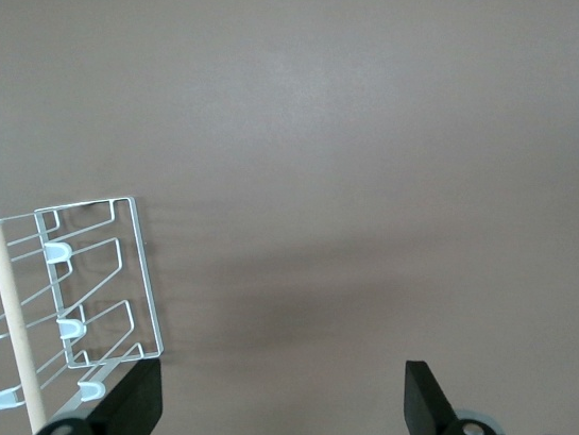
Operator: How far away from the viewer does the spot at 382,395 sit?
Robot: 23.5 in.
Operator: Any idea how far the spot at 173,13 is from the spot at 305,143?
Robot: 9.4 in.
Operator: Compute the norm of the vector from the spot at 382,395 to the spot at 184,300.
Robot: 12.5 in.
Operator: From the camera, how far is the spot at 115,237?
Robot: 22.8 in.
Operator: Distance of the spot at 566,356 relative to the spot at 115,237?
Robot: 26.2 in.
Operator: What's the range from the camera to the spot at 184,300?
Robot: 23.2 in.
